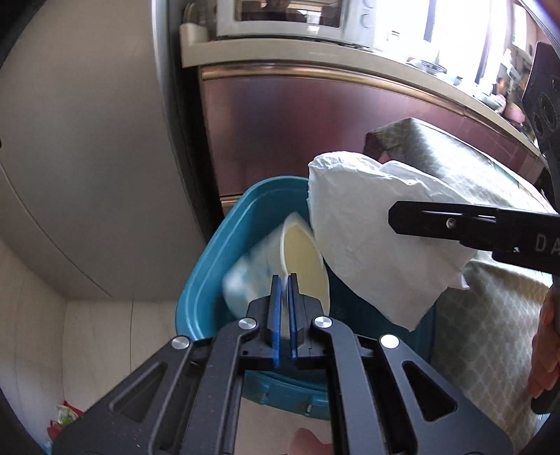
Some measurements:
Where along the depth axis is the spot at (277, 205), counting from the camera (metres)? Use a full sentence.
Looking through the camera, the spot at (277, 205) is about 0.213 m away.
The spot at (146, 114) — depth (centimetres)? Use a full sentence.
The spot at (146, 114) lies at roughly 23.8 cm from the camera.
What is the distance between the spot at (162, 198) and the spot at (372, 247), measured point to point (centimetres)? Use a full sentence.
The estimated distance from the spot at (372, 247) to the spot at (162, 198) is 37.9 cm.
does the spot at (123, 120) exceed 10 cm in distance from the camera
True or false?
true
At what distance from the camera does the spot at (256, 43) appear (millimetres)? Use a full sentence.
Along the camera's viewing axis, the spot at (256, 43) is 259 mm out.
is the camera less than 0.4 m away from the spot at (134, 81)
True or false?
true
